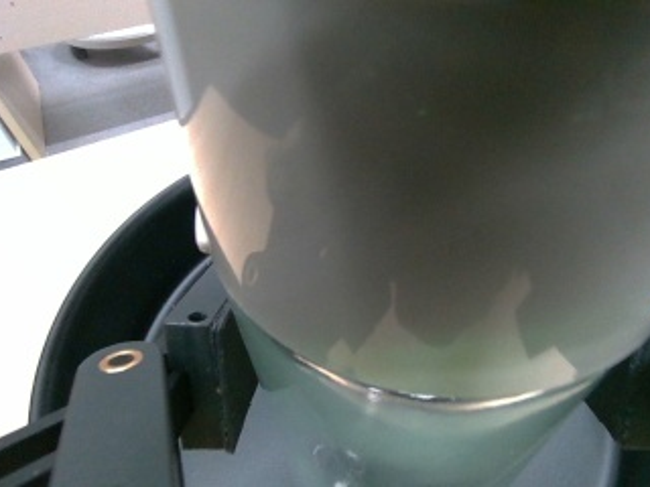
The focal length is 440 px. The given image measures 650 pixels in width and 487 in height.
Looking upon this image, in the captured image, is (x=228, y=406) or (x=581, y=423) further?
(x=581, y=423)

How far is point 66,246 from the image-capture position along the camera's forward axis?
0.24 metres

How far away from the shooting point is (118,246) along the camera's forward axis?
17.2cm

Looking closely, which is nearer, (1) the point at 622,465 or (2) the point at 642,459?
(2) the point at 642,459

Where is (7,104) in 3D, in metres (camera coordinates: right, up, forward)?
(-0.800, 0.352, 1.170)

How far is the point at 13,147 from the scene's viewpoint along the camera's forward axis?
1220 mm

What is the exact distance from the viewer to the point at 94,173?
0.945ft

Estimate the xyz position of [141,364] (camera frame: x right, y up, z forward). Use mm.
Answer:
(-27, -18, 68)

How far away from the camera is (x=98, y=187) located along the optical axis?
278mm

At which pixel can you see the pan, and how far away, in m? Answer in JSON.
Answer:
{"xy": [94, 295], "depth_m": 0.161}

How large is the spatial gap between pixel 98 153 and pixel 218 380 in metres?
0.28

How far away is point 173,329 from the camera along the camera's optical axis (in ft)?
0.24

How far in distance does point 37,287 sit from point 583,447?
249 mm

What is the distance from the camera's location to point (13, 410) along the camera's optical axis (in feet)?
0.60

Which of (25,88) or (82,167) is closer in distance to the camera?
(82,167)

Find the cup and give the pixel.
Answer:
(435,203)

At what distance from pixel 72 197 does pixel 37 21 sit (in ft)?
3.55

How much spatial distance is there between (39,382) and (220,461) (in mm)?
58

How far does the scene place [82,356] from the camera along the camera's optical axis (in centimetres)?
15.0
